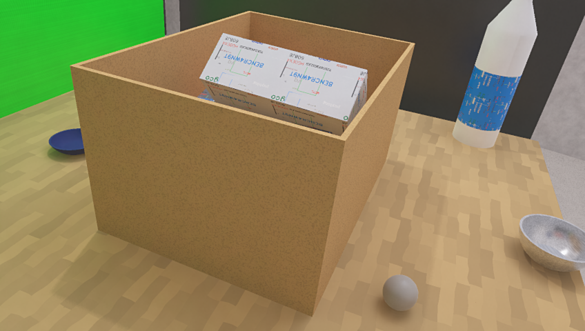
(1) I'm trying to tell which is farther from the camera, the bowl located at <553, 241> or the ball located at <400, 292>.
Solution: the bowl
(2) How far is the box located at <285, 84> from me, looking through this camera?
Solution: roughly 49.1 cm
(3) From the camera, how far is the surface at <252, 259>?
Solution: roughly 46.2 cm
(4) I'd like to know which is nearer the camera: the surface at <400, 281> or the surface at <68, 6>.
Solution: the surface at <400, 281>
